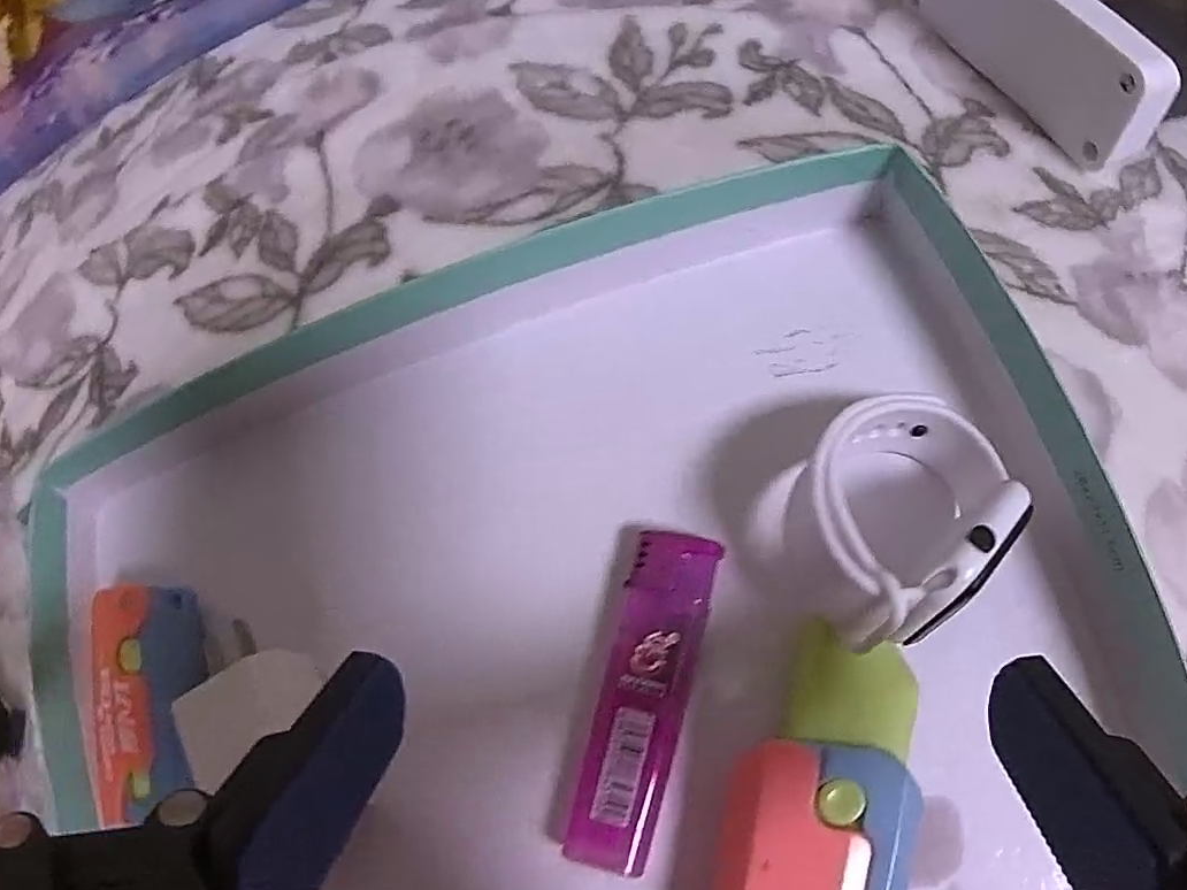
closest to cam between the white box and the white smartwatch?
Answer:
The white smartwatch
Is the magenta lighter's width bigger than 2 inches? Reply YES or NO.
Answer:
NO
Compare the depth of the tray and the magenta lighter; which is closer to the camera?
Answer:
The magenta lighter
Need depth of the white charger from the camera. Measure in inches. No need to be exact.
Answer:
5 inches
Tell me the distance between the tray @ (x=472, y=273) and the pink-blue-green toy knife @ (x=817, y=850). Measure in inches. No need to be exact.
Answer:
6 inches
